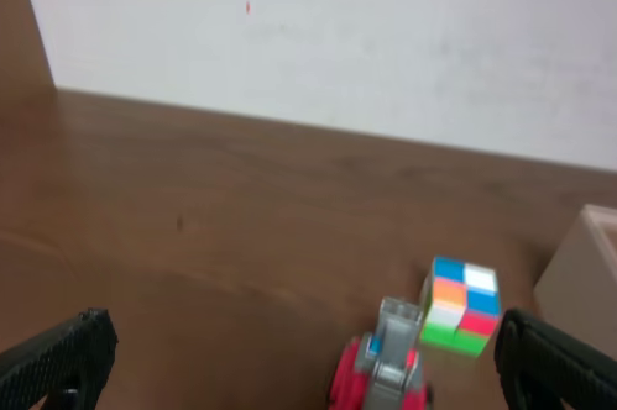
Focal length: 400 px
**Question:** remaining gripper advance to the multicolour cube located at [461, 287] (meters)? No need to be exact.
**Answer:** 0.18

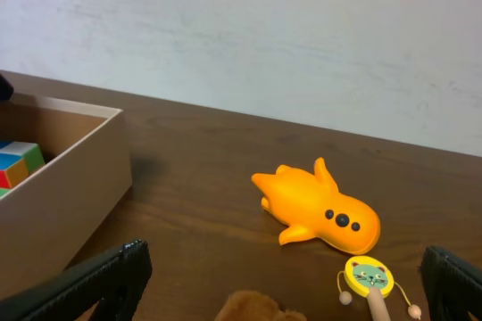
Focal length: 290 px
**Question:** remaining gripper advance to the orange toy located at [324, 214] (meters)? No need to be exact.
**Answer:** 0.18

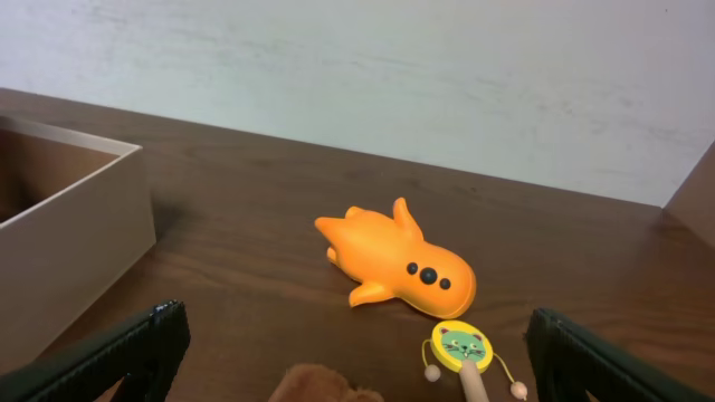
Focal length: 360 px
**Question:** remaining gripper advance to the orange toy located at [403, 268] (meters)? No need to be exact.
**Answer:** 0.18

